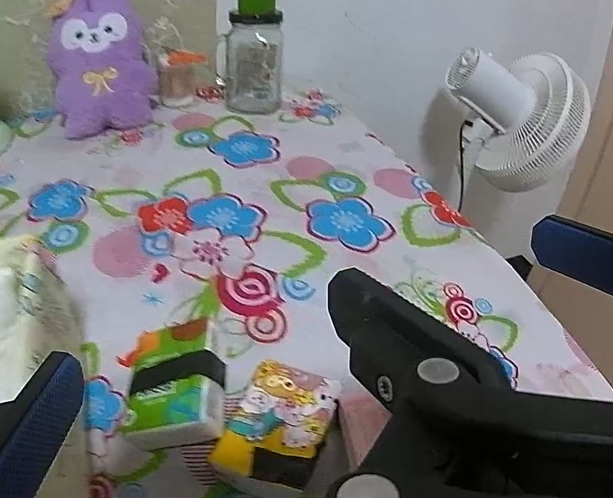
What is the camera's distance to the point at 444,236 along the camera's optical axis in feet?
1.33

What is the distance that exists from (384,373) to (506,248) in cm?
143.3

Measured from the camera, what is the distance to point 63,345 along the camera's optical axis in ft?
0.68

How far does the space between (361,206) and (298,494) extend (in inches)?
11.47

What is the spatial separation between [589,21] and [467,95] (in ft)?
1.99

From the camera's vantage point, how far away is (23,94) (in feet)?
1.83

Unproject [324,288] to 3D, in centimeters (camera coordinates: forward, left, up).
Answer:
(33.8, -1.4, -3.0)

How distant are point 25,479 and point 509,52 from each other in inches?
42.28

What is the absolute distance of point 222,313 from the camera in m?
0.31

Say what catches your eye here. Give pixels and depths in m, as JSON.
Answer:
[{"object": "purple plush", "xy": [98, 64], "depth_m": 0.480}, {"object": "white floor fan", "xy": [524, 120], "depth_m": 0.716}, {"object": "yellow cartoon pack", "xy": [282, 425], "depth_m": 0.223}, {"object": "small jar", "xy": [177, 77], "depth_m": 0.571}, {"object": "green tissue pack", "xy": [173, 400], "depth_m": 0.212}]

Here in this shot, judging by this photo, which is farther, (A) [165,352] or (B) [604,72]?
(B) [604,72]

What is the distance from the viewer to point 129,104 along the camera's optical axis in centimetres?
51.3

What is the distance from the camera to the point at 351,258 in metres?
0.37

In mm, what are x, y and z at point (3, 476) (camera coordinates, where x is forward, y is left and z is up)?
(62, 57, -46)

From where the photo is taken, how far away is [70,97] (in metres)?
0.48

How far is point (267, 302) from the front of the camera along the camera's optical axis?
31.8 cm

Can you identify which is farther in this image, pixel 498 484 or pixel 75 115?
pixel 75 115

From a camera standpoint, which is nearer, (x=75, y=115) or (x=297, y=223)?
(x=297, y=223)
